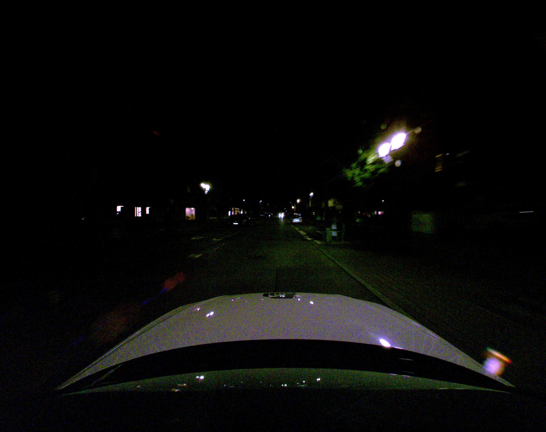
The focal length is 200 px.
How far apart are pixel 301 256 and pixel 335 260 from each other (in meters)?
1.28

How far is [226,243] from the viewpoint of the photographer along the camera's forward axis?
1182cm

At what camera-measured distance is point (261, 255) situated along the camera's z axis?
7.94 m

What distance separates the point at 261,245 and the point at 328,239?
12.5 ft

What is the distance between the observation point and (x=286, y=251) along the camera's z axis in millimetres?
8882

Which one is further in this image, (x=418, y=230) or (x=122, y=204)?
(x=122, y=204)

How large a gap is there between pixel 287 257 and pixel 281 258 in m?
0.34

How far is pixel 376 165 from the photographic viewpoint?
1183 centimetres

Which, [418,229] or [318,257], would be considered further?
[418,229]

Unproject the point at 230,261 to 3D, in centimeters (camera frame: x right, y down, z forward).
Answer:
(-159, 156, 696)

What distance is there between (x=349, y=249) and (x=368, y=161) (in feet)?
14.2

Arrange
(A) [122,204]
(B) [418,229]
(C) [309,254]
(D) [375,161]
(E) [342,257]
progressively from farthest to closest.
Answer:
(A) [122,204], (D) [375,161], (B) [418,229], (C) [309,254], (E) [342,257]

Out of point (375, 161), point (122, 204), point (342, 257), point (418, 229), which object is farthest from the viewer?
point (122, 204)

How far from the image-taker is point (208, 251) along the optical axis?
916 centimetres

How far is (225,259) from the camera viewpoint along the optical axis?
7.30 m

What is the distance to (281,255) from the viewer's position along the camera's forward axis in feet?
25.6

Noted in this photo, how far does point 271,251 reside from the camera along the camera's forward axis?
8825mm

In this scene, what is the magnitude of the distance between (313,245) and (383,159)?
16.7 ft

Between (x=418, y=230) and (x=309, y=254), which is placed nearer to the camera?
(x=309, y=254)

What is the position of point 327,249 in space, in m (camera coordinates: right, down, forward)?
(2.21, 1.49, 8.89)

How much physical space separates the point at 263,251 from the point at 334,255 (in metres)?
2.98

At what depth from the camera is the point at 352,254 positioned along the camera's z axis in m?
7.50

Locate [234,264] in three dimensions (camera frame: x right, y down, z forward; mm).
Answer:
(-1324, 1551, 6478)
